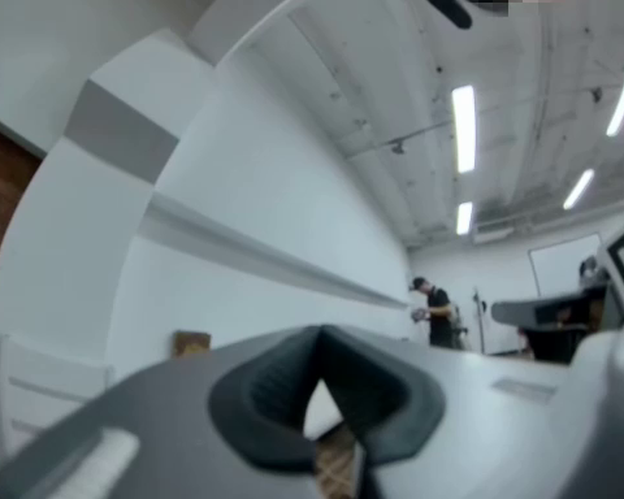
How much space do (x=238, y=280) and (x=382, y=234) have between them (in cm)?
261.9

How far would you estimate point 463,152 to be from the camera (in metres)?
1.737

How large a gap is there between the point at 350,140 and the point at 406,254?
12.176 ft

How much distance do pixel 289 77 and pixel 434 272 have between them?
203.18 inches

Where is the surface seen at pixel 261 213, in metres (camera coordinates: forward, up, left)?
(1.056, 0.196, 0.278)

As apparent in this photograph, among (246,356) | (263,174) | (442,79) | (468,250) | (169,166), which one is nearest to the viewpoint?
(246,356)

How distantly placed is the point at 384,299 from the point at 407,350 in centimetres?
314.0

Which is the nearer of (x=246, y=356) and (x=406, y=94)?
(x=246, y=356)

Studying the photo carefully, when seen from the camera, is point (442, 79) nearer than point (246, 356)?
No

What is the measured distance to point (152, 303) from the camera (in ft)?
2.234

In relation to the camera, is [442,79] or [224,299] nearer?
[224,299]

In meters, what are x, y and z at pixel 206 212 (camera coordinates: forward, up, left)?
(0.786, 0.154, 0.462)

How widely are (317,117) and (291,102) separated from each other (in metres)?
0.414

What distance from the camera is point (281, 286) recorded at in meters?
1.307

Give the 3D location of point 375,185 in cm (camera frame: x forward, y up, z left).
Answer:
(280.6, 97.7, -96.7)

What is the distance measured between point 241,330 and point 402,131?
2679 mm

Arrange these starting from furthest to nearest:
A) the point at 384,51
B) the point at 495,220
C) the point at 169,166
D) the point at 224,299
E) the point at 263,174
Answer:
the point at 495,220, the point at 384,51, the point at 263,174, the point at 224,299, the point at 169,166

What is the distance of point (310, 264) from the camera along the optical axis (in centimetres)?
137.0

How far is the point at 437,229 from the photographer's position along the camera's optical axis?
13.944 feet

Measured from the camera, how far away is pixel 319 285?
1656 millimetres

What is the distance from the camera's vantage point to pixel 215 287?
92.9cm

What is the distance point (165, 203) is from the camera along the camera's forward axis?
69.4 cm

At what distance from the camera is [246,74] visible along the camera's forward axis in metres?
1.069
